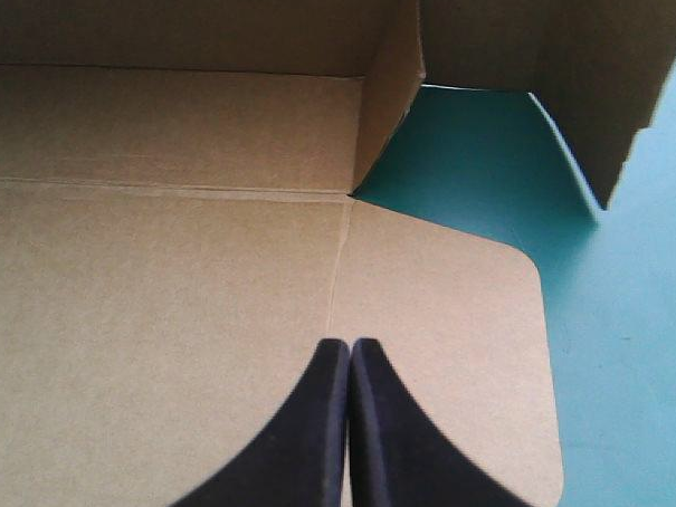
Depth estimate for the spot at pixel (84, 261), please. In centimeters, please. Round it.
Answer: ~28 centimeters
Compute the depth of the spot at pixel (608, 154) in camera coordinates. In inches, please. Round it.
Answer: ~11 inches
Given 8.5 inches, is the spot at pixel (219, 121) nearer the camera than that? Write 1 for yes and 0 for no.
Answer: 0
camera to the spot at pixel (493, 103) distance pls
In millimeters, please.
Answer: ~333 millimeters
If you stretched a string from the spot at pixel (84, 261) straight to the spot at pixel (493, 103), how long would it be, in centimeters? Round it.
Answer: ~25 centimeters
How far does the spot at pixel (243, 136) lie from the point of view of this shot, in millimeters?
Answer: ~326 millimeters
